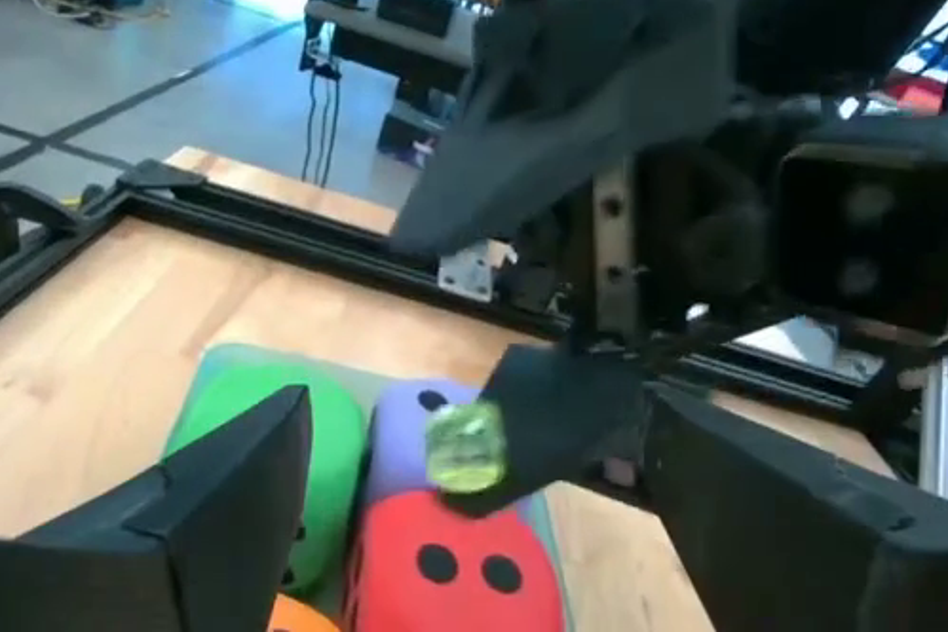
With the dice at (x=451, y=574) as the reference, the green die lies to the left in the picture.
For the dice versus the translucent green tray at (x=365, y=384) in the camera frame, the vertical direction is down.
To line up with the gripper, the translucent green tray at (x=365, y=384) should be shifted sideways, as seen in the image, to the right.
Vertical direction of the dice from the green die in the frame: down
